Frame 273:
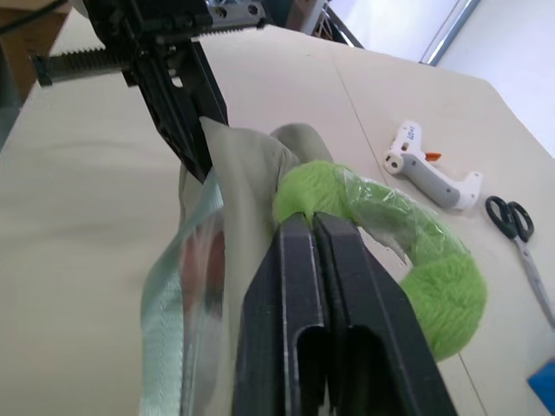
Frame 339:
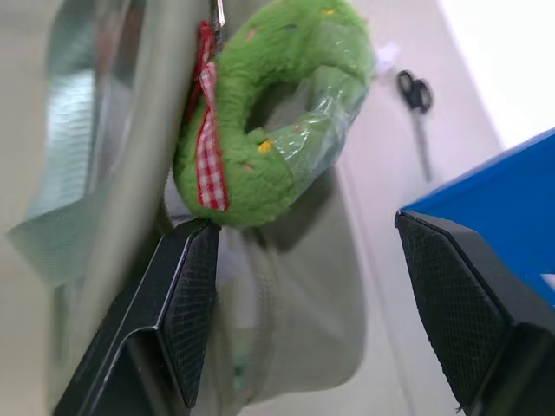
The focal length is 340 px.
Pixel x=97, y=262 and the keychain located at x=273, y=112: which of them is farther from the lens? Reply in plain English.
The keychain located at x=273, y=112 is further away.
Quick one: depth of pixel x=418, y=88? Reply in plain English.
It's about 46.2 centimeters away.
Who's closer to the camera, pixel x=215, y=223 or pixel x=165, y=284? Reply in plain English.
Pixel x=165, y=284 is nearer the lens.
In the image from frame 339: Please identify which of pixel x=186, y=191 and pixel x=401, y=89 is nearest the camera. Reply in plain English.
That would be pixel x=186, y=191.
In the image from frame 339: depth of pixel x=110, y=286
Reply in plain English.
I'd say 7.1 centimeters.
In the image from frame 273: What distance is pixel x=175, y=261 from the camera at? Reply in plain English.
Depth: 16.1 centimeters.
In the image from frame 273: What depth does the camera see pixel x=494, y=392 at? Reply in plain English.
27.1 centimeters, roughly.
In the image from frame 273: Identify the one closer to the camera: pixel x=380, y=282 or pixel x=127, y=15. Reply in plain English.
I'd say pixel x=380, y=282.
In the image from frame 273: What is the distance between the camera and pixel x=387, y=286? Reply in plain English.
The depth is 6.3 centimeters.
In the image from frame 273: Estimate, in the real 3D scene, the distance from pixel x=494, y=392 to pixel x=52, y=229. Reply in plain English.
Just about 36.4 centimeters.
